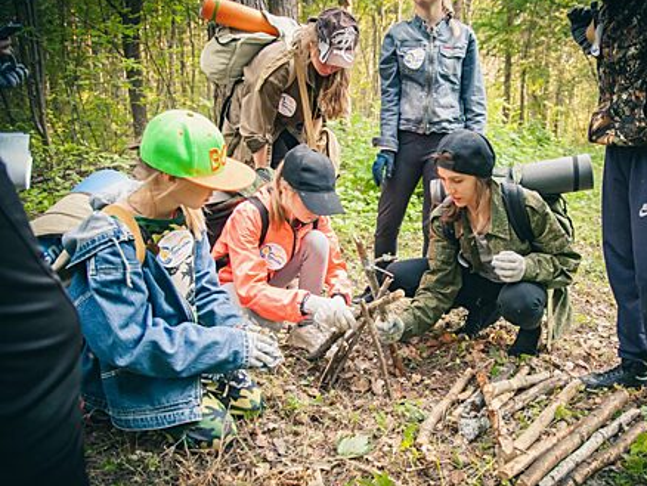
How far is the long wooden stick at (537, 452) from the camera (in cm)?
258.6
